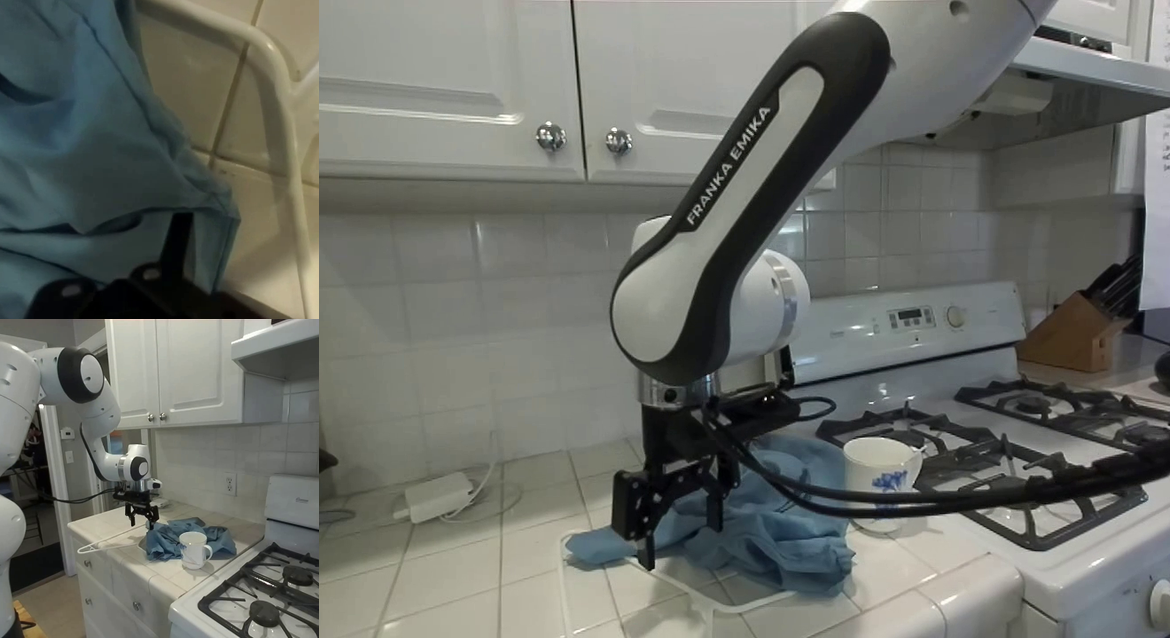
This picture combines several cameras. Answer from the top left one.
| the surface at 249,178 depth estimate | 8 in |
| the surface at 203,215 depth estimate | 7 in |
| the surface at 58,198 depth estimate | 6 in |
